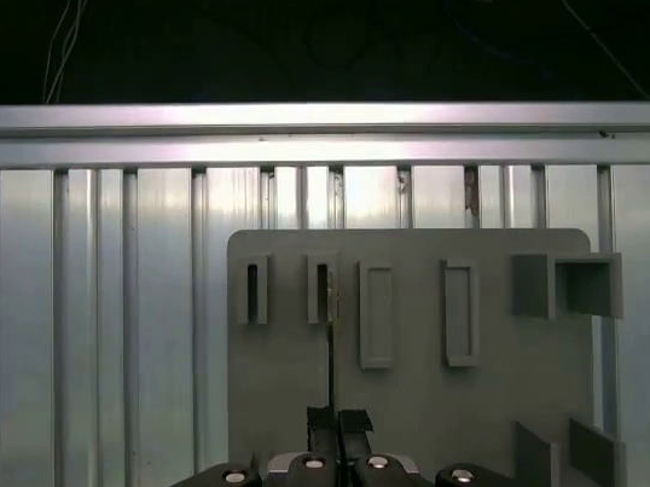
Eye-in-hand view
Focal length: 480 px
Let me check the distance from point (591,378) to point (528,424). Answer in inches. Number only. 1.8
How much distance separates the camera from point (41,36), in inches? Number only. 43.1
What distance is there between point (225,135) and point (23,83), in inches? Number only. 42.6
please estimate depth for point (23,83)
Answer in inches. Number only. 42.8
